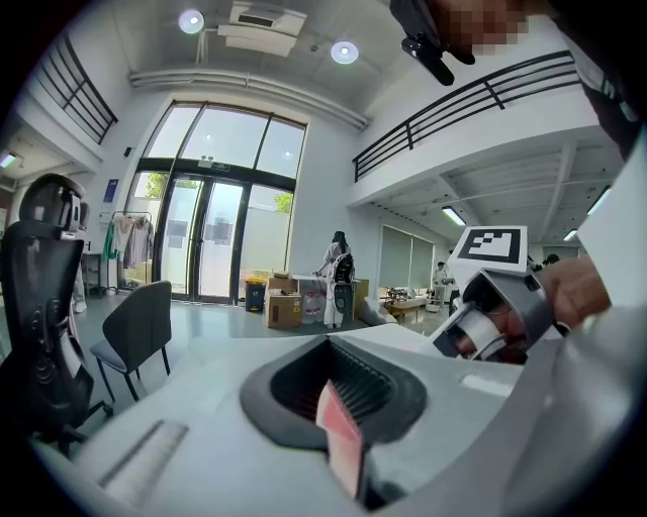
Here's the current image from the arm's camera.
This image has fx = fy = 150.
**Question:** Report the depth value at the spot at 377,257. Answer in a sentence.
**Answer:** The spot at 377,257 sits about 3.65 metres away.

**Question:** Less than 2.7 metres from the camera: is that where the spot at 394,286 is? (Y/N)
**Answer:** N

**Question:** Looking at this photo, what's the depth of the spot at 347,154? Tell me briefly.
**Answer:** Close to 3.19 metres.

